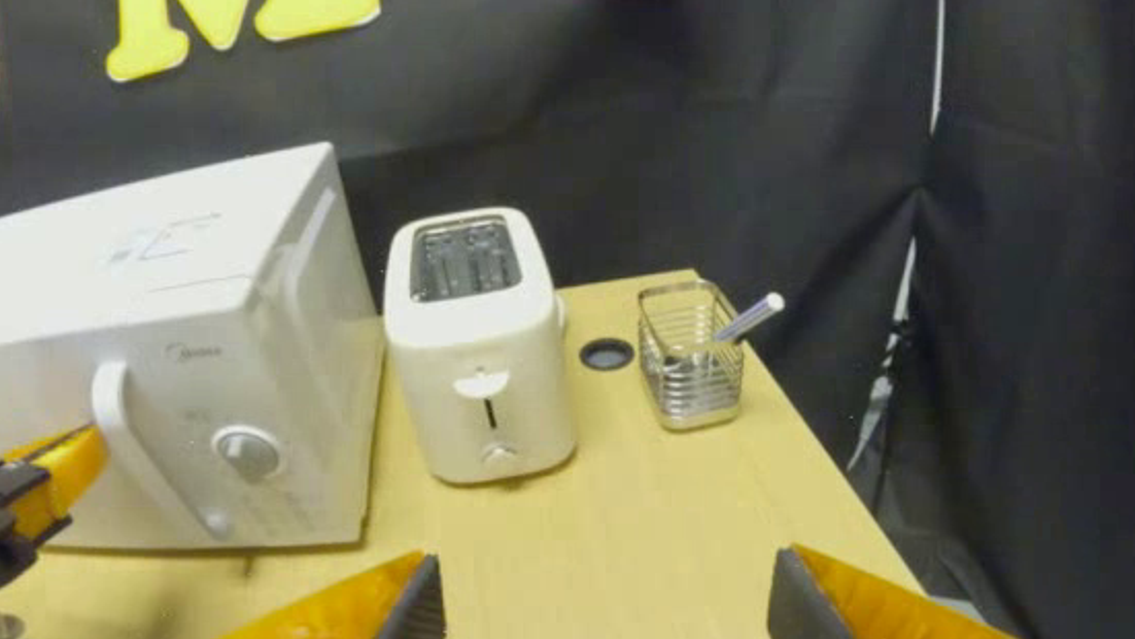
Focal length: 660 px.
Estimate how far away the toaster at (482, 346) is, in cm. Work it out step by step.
Physical size: about 12.4 cm
Edges: (390, 360), (563, 334)
Size in pixels = sqrt((563 - 390)^2 + (360 - 334)^2) = 175 px
Distance = focal length * physical size / size in pixels = 660 * 12.4 / 175 = 46.8 cm
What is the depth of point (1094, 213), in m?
0.57
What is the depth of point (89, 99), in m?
0.64
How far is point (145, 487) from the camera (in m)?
0.35
